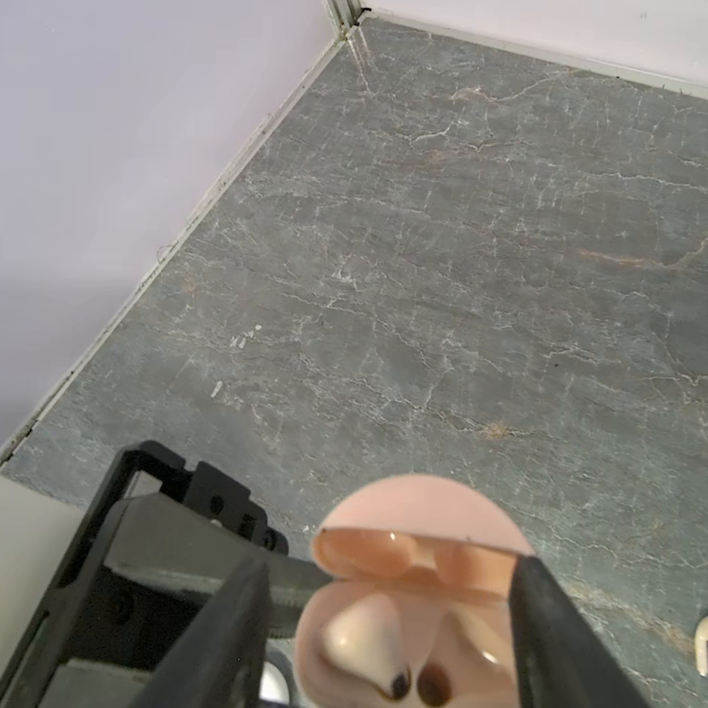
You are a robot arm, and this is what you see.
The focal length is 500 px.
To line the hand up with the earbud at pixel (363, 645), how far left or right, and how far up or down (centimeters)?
Left by 0.5 centimeters, down by 0.6 centimeters

